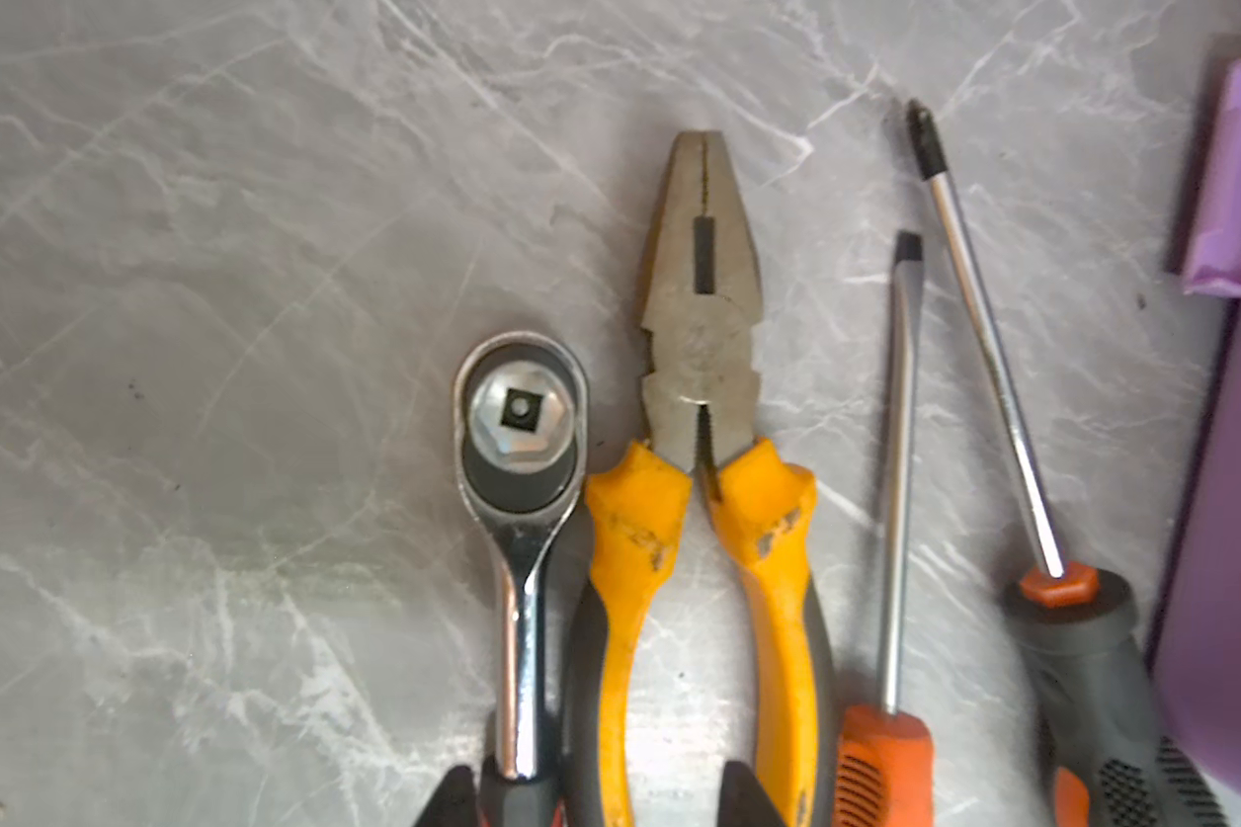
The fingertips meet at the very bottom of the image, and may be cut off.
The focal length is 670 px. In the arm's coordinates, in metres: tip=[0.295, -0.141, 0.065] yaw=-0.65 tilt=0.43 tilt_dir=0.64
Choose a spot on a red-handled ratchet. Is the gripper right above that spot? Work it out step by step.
Red-handled ratchet: at (522, 438)
Going straight down, the gripper lands at: (569, 687)
Error right in the image ≈ -0.009 m
Error up in the image ≈ 0.046 m
Image right, in the arm's axes = (cos(yaw), sin(yaw)) = (cos(-0.65), sin(-0.65)) = (0.796, -0.605)
Image up, in the arm's axes = (-sin(yaw), cos(yaw)) = (0.605, 0.796)
Move = error right · image right + error up · image up = -0.009 · (0.796, -0.605) + 0.046 · (0.605, 0.796) = (0.021, 0.042) m
New position = tip + move = (0.295, -0.141) + (0.021, 0.042) = (0.316, -0.099) m
Length of the move = √(0.021² + 0.042²) = 0.047 m
Lined up (within 0.02 m)? 0.047 ≥ 0.02, so no
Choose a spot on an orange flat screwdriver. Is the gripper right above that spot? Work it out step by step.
Orange flat screwdriver: at (885, 806)
Going straight down, the gripper lands at: (569, 687)
Error right in the image ≈ 0.065 m
Error up in the image ≈ -0.026 m
Image right, in the arm's axes = (cos(yaw), sin(yaw)) = (cos(-0.65), sin(-0.65)) = (0.796, -0.605)
Image up, in the arm's axes = (-sin(yaw), cos(yaw)) = (0.605, 0.796)
Move = error right · image right + error up · image up = 0.065 · (0.796, -0.605) + (-0.026) · (0.605, 0.796) = (0.036, -0.060) m
New position = tip + move = (0.295, -0.141) + (0.036, -0.060) = (0.331, -0.201) m
Length of the move = √(0.036² + (-0.060)²) = 0.070 m
Lined up (within 0.02 m)? 0.070 ≥ 0.02, so no
